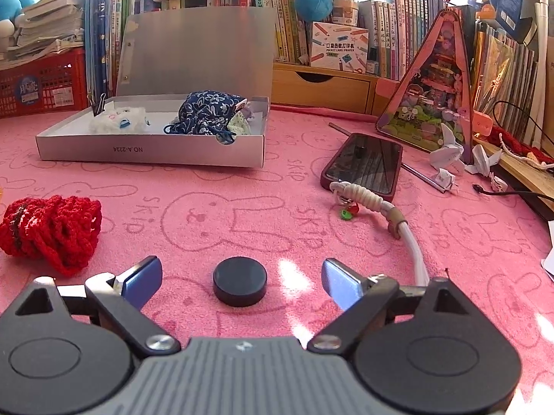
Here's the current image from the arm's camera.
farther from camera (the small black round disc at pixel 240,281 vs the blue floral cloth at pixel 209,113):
blue floral cloth
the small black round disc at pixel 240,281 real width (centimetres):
3
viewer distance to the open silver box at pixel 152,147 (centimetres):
29
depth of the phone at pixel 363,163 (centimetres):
31
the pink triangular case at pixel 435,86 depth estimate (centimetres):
37
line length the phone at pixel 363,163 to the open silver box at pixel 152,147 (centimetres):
23
